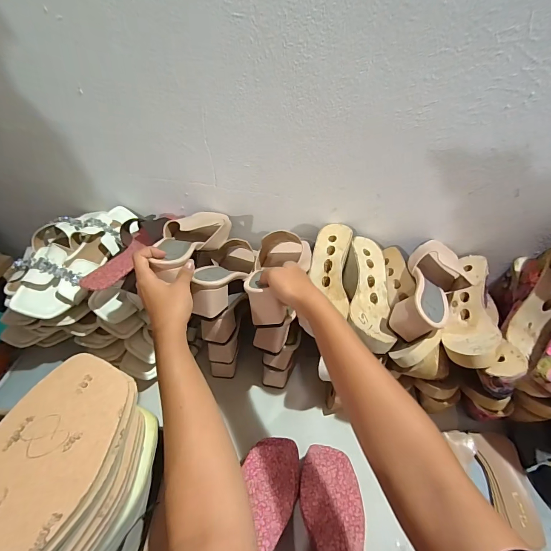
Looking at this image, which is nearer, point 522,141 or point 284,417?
point 522,141

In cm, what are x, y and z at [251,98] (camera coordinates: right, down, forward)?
(-3.4, -25.6, 48.0)

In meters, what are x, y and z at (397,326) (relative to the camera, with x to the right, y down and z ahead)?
(0.174, 0.073, 0.473)

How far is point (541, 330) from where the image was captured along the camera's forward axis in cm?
53.6

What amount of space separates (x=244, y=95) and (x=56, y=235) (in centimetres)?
46.7

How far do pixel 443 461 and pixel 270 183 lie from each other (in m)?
0.465

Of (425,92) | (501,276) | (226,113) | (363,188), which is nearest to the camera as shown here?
(425,92)

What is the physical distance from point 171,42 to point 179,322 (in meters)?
0.373

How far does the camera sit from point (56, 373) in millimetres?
263

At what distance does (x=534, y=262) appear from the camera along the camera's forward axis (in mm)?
563

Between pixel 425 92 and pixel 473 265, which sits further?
pixel 473 265

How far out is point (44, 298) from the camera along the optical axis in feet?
1.725

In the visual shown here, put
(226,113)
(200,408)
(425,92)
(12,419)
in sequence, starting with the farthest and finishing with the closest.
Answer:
(226,113) > (425,92) > (200,408) > (12,419)

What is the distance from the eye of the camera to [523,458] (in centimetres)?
56.3

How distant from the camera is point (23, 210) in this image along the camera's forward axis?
714 mm

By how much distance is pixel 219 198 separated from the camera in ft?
2.058

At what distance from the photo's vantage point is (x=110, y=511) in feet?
0.874

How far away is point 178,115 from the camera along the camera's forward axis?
52.2cm

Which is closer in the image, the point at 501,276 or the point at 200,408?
the point at 200,408

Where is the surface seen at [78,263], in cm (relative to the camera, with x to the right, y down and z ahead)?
(-32.0, -2.0, 54.0)

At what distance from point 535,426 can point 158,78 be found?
2.805 feet

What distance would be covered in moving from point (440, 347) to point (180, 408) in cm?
40.4

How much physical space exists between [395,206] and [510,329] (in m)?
0.270
